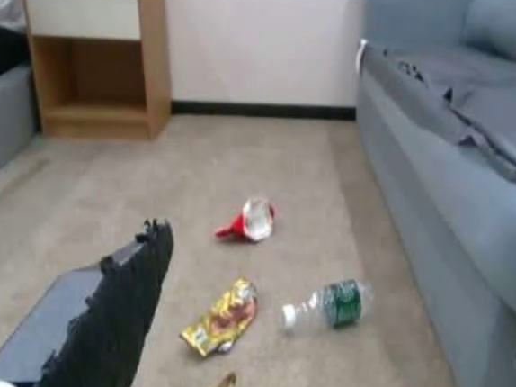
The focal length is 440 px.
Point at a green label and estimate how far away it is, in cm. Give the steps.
Position in the image: (342, 296)
Edges: (325, 308), (360, 299)
Size in pixels = √((360 − 325)² + (308 − 299)²) = 36 px
True size ≈ 7.0 cm
Depth = focal length × true size / size in pixels = 440 × 7.0 / 36 = 85.6 cm
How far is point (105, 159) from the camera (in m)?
1.476
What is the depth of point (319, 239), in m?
1.119
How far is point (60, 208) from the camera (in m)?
1.175
